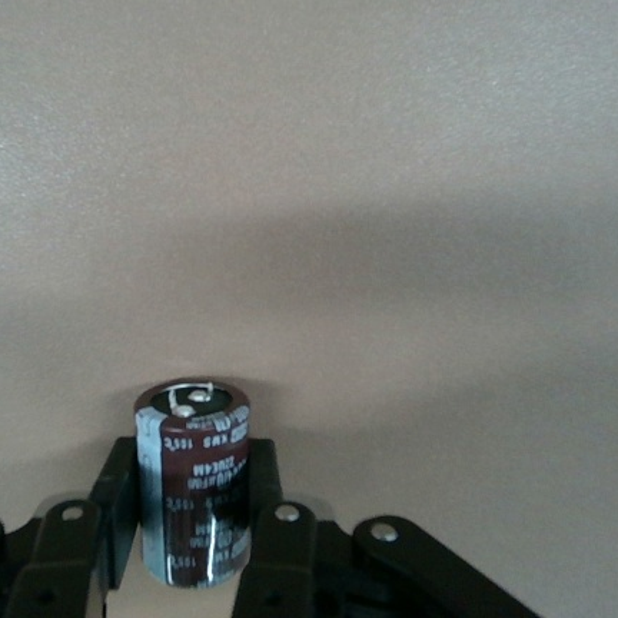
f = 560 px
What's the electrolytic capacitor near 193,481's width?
2.7 centimeters.
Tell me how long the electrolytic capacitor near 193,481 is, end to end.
5.3 centimeters.
